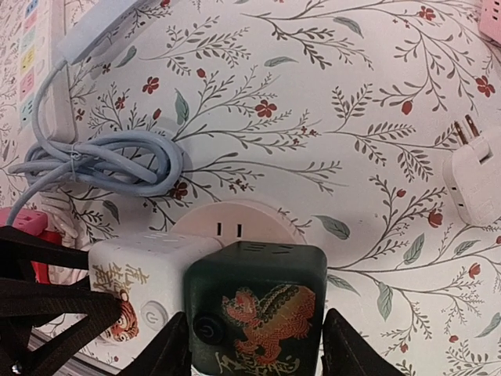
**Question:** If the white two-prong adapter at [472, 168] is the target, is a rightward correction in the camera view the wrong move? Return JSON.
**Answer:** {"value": "no"}

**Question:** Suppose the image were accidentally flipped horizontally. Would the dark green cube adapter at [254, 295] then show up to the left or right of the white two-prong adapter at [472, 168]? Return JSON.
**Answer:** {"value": "right"}

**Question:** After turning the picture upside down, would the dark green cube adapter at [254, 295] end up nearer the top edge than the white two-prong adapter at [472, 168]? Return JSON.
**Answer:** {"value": "yes"}

